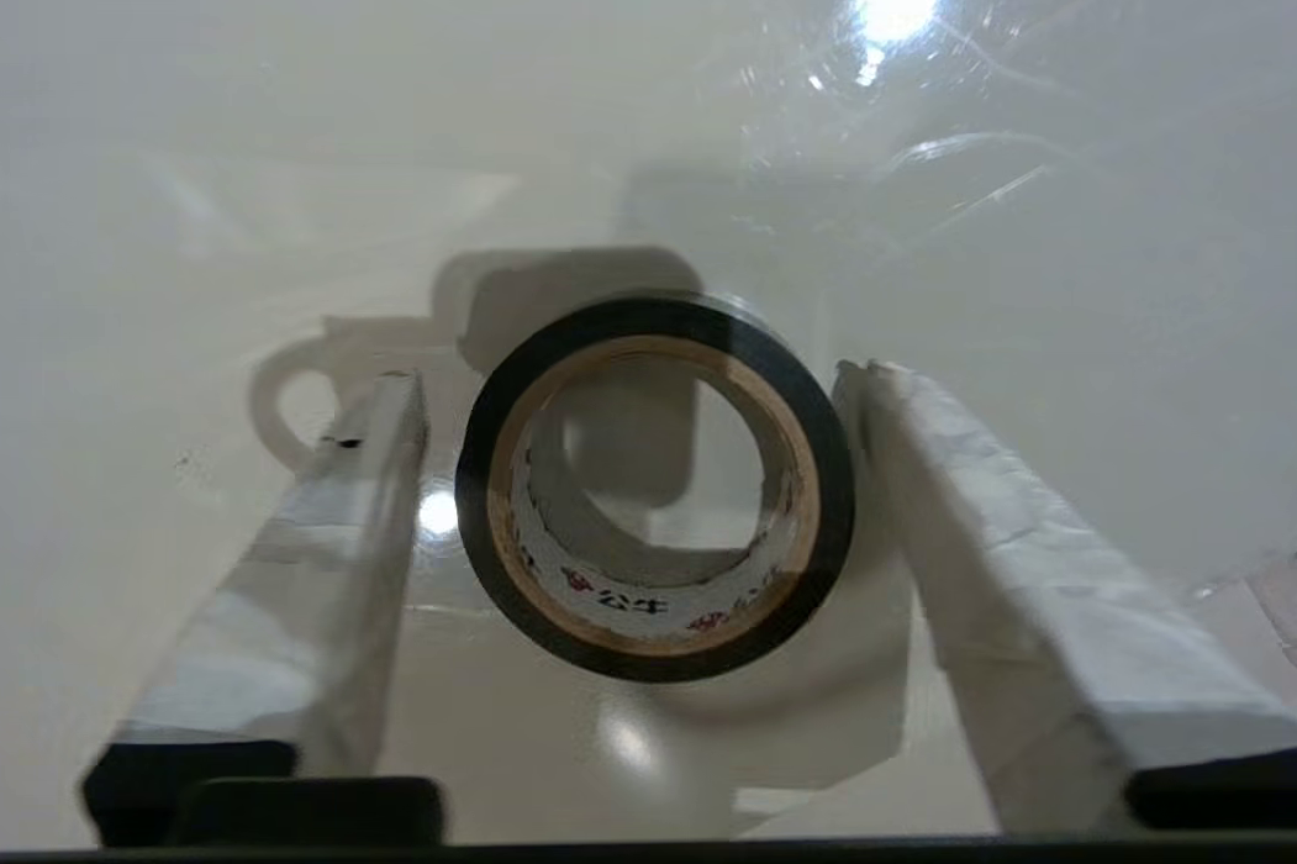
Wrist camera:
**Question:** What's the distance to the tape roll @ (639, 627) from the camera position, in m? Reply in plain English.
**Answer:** The z-distance from the camera to the tape roll @ (639, 627) is 0.155 m.

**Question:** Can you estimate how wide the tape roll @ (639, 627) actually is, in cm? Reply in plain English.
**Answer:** Edge to edge, the tape roll @ (639, 627) spans 7.1 cm.

